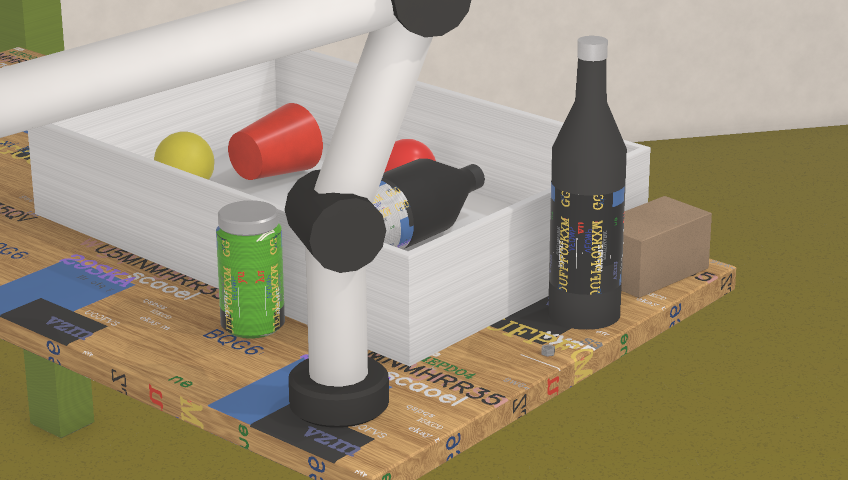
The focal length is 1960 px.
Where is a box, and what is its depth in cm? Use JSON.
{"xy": [663, 245], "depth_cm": 210.1}
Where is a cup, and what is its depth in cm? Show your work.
Pixel: (277, 144)
Edge pixels: (234, 168), (318, 126)
Span in the image = sqrt((318 - 234)**2 + (168 - 126)**2) = 94 px
Physical span ~ 11.5 cm
Depth = focal length * physical span / span in the image = 1960 * 11.5 / 94 = 239.8 cm
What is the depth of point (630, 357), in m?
3.801
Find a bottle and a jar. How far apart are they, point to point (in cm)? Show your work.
Bottle: pixel (587, 202), depth ~ 197.4 cm
Jar: pixel (250, 269), depth ~ 197.7 cm
Offset across the image ~ 34.6 cm
Depth offset = 197.7 - 197.4 = 0.3 cm
Total distance = sqrt(offset across the image**2 + depth offset**2) = sqrt(34.6**2 + 0.3**2) = 34.6 cm
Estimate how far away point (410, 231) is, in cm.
216.7
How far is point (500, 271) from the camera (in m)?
2.029
